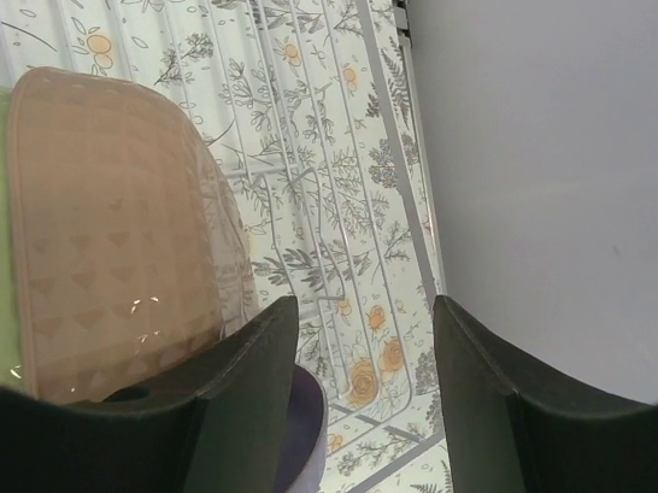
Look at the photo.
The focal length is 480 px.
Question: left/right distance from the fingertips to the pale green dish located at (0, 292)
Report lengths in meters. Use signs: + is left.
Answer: 0.077

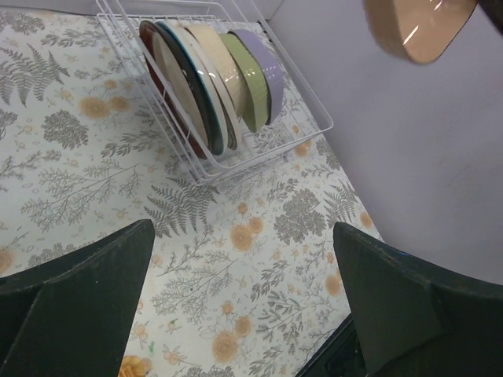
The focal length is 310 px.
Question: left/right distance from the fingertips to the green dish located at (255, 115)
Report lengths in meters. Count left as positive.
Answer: -0.015

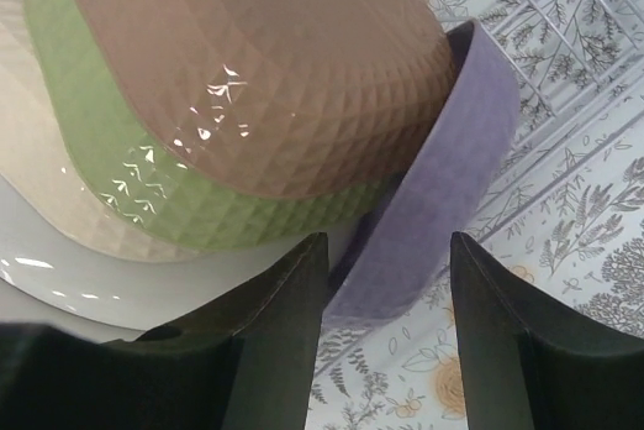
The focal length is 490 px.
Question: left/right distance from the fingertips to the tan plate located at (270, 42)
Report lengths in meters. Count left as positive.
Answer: 0.034

